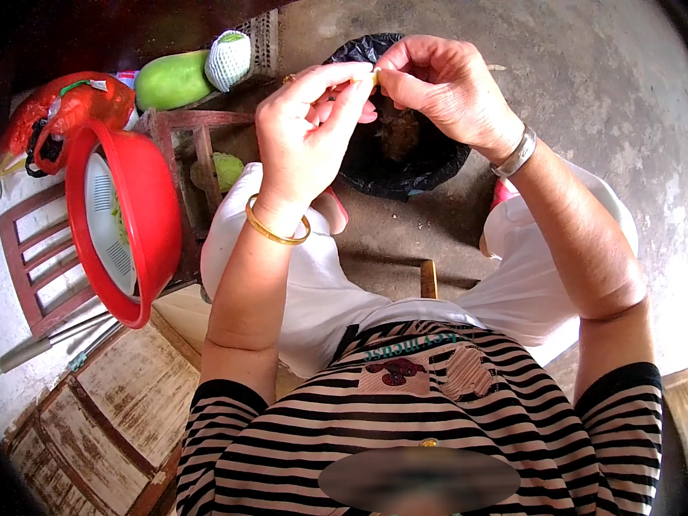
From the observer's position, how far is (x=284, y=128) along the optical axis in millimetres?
151

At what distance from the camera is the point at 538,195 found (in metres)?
0.16

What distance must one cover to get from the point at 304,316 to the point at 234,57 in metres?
0.60

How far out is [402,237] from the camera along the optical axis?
73.7 cm

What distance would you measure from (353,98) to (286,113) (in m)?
0.05

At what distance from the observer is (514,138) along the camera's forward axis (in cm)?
14.7

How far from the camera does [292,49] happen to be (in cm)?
57.9

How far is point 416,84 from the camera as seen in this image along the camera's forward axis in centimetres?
14.4

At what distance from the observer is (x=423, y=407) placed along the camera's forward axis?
175mm

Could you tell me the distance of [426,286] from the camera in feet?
2.09

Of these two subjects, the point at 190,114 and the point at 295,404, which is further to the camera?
the point at 190,114

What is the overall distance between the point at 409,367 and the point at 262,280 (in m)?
0.16

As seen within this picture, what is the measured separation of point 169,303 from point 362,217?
1.28 m

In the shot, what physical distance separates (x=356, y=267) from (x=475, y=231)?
37.6 cm

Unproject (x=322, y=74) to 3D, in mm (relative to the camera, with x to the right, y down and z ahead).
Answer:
(-16, -120, 142)

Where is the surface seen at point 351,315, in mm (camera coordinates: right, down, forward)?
(11, 91, 411)

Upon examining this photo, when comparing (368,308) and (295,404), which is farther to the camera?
(368,308)

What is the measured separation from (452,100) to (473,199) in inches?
21.55

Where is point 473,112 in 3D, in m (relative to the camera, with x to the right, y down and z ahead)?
(0.085, -0.099, 0.143)

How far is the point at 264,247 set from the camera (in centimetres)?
21.8
